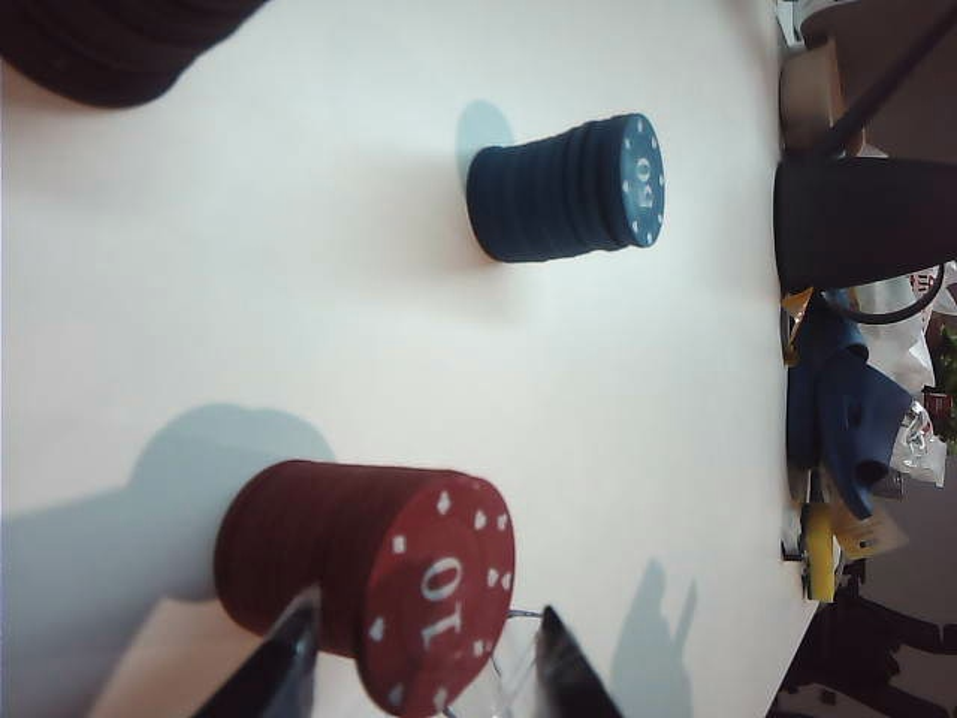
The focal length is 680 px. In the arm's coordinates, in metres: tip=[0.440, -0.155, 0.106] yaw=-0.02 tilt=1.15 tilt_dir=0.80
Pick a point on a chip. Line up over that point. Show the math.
Chip: at (437, 588)
Where the gripper would land: (360, 623)
Error right in the image ≈ 0.018 m
Error up in the image ≈ 0.003 m
Image right, in the arm's axes = (cos(yaw), sin(yaw)) = (cos(-0.02), sin(-0.02)) = (1.000, -0.020)
Image up, in the arm's axes = (-sin(yaw), cos(yaw)) = (0.020, 1.000)
Move = error right × image right + error up × image up = 0.018 × (1.000, -0.020) + 0.003 × (0.020, 1.000) = (0.018, 0.003) m
Target = tip + move = (0.440, -0.155) + (0.018, 0.003) = (0.458, -0.152) m
Distance to move = √(0.018² + 0.003²) = 0.018 m
Lined up before moving (within 0.02 m)? 0.018 < 0.02, so yes
